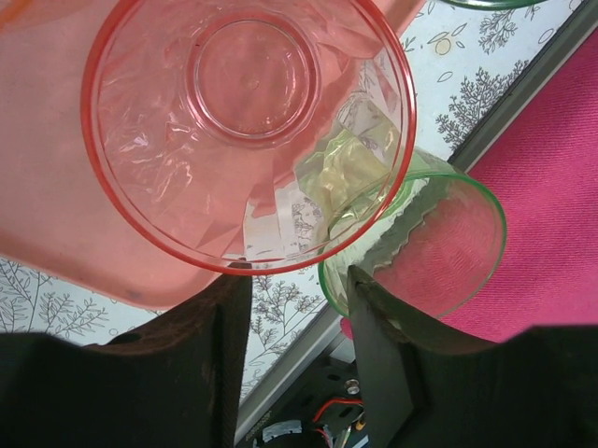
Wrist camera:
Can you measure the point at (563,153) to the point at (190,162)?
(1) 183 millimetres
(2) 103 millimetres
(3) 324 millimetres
1
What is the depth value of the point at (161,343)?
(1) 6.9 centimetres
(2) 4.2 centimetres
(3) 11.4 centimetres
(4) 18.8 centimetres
1
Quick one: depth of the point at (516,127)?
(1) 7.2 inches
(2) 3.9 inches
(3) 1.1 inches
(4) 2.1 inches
1
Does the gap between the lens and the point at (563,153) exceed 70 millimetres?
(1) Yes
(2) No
1
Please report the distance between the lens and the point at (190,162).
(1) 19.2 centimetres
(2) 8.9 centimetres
1
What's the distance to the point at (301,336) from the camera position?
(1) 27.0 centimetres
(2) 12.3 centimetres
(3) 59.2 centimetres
1
